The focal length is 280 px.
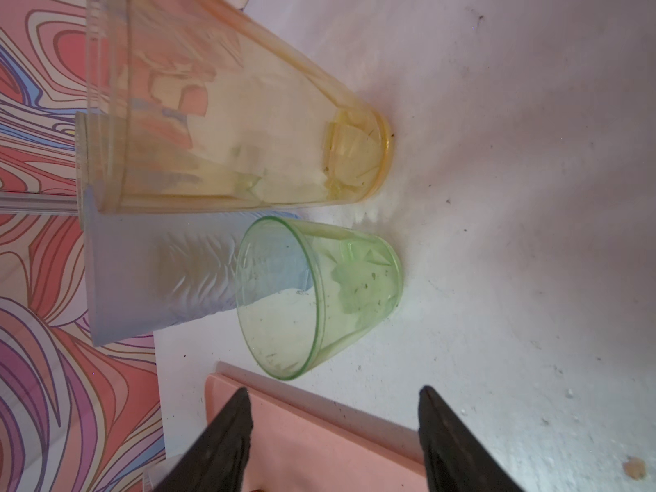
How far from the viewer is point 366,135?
148 millimetres

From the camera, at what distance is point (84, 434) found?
0.601 meters

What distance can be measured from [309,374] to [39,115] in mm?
562

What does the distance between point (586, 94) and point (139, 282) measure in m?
0.210

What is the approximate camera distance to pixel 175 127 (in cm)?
8.1

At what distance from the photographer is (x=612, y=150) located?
0.102 metres

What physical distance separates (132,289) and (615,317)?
8.16 inches

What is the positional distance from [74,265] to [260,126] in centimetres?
80.5

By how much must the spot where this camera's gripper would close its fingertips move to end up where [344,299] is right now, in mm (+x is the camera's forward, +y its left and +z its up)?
(24, -8, 28)

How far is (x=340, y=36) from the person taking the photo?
19.8 cm

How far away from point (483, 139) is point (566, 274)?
2.64 inches

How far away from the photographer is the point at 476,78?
0.135 m

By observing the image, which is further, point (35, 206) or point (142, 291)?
point (35, 206)

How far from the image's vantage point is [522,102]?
0.400 feet

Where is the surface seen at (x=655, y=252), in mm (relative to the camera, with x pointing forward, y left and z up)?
(96, -115, -2)

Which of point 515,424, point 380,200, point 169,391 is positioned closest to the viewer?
point 515,424

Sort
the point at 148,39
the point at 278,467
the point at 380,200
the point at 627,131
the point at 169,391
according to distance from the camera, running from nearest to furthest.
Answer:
the point at 148,39, the point at 627,131, the point at 380,200, the point at 278,467, the point at 169,391

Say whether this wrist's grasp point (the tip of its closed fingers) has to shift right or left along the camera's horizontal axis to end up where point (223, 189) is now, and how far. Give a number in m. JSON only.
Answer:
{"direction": "left", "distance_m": 0.040}

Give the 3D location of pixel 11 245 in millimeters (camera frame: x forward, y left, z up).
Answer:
(594, 683, 2)

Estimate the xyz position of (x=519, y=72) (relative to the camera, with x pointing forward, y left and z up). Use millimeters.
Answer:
(122, -85, 72)

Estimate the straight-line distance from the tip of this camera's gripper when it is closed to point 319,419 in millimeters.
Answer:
154

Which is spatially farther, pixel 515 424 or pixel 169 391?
pixel 169 391

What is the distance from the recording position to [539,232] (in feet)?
0.391

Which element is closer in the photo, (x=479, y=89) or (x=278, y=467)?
(x=479, y=89)

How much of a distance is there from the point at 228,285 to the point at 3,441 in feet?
2.414

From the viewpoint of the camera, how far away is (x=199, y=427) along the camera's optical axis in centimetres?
45.2

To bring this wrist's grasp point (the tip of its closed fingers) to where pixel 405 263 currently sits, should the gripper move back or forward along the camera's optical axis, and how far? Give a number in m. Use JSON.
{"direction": "forward", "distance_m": 0.073}
